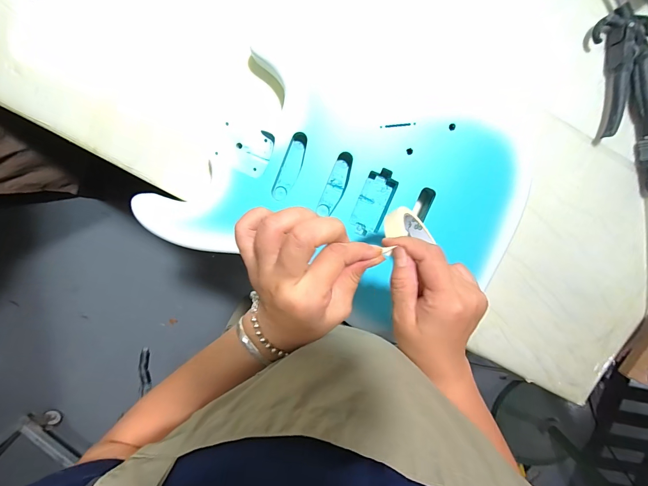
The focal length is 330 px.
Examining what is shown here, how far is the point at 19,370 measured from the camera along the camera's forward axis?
133.8cm

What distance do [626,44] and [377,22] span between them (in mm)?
314

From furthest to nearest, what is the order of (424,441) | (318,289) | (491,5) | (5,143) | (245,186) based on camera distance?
(5,143), (491,5), (245,186), (318,289), (424,441)

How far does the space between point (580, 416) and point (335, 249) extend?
1477 millimetres

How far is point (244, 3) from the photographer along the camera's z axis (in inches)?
17.24

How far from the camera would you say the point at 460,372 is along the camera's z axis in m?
0.266

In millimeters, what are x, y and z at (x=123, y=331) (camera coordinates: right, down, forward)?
(-805, 357, 1311)

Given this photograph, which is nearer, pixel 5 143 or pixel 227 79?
pixel 227 79

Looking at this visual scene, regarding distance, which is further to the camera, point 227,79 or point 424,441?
point 227,79

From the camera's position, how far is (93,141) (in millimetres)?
430

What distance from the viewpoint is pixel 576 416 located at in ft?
3.932

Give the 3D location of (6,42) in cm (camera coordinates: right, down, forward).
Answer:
(-39.2, -24.8, 40.3)

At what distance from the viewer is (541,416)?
123.7 centimetres

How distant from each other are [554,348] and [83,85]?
2.442ft

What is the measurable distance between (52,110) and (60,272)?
1.104 m

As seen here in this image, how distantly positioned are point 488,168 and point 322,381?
0.334 m

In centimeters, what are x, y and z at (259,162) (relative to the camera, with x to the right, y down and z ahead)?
(-8.1, -10.0, 40.9)

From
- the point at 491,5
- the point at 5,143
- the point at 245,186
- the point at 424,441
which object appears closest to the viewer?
the point at 424,441

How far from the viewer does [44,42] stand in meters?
0.403

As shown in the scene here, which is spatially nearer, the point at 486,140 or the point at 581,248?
the point at 486,140

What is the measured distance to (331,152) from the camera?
1.349 ft

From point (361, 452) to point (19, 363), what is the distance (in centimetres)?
177.1

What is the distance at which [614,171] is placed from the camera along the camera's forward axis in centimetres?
44.3
